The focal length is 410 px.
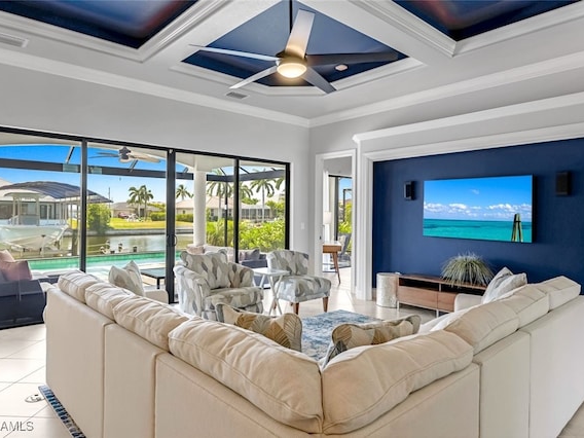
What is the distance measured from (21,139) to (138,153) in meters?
1.36

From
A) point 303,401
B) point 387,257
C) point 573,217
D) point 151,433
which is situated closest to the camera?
point 303,401

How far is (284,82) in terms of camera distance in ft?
19.1

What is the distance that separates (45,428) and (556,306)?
10.3 ft

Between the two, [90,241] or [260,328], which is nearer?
[260,328]

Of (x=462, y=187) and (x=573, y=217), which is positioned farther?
(x=462, y=187)

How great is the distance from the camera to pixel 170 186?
591 cm

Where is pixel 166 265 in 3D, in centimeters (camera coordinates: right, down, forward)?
(-182, 67, 590)

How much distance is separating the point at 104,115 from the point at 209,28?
2.14 meters

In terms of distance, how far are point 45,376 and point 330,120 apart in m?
5.52

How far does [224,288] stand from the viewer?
15.1ft

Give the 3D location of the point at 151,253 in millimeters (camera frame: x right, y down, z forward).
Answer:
(-1992, 489, 5800)

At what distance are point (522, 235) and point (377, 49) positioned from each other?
2732mm

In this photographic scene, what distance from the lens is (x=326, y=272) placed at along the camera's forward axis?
9.21 metres

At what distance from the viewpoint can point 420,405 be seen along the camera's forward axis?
1.22 m

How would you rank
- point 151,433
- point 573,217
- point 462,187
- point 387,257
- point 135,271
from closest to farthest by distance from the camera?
1. point 151,433
2. point 135,271
3. point 573,217
4. point 462,187
5. point 387,257

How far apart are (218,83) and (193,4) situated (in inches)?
74.5

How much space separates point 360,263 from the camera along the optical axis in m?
6.42

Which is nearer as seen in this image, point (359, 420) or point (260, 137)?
point (359, 420)

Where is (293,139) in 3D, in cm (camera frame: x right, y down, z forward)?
(3, -142, 727)

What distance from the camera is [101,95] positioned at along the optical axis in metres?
5.10

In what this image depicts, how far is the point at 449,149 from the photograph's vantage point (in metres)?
5.32

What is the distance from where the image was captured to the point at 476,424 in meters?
1.50
